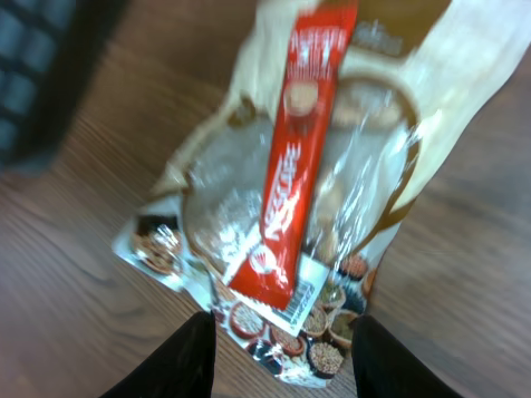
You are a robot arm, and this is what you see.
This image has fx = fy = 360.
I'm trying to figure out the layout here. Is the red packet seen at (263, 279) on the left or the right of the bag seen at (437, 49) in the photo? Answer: left
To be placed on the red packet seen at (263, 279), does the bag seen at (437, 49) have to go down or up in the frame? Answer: down
